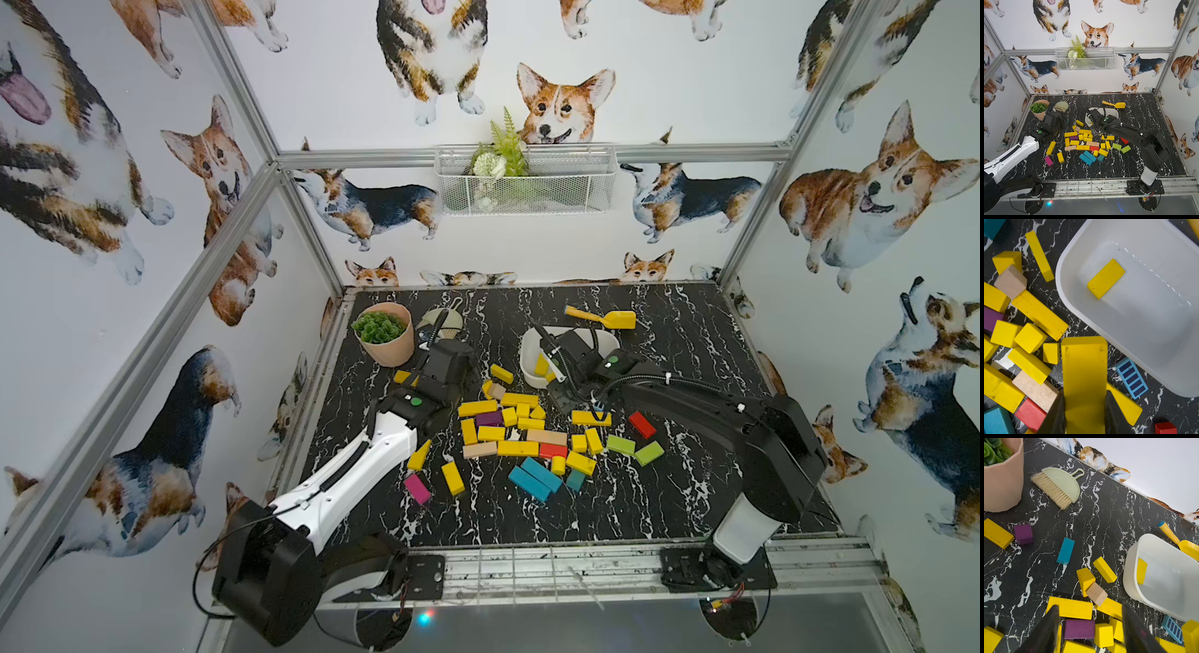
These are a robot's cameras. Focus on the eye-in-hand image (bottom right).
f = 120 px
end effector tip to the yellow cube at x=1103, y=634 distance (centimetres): 17
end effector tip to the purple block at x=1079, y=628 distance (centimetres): 17
